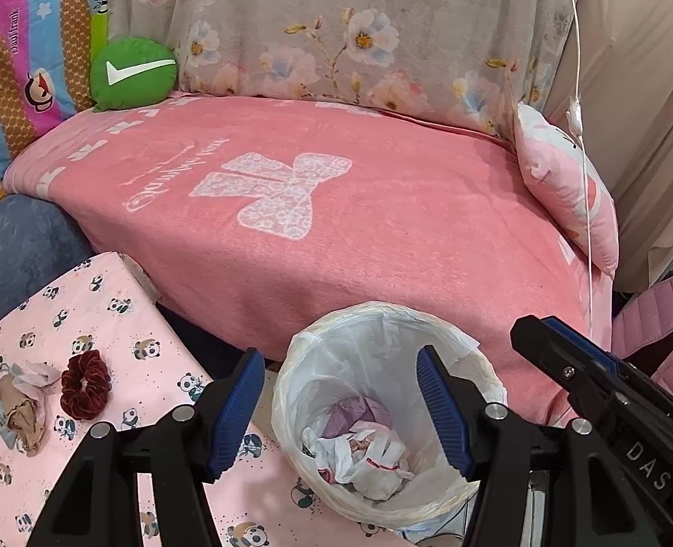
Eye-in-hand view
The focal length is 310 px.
Input: Which is nearer to the camera, would you say: the point at (163, 145) or the point at (391, 366)?
Output: Of the point at (391, 366) and the point at (163, 145), the one nearer the lens is the point at (391, 366).
Input: Looking at this photo, what's the depth of the point at (222, 239)?
Output: The estimated depth of the point at (222, 239) from the camera is 39 cm.
Input: Where along the depth axis is the point at (541, 282), counting from the camera?
Output: The point at (541, 282) sits 40 cm from the camera.
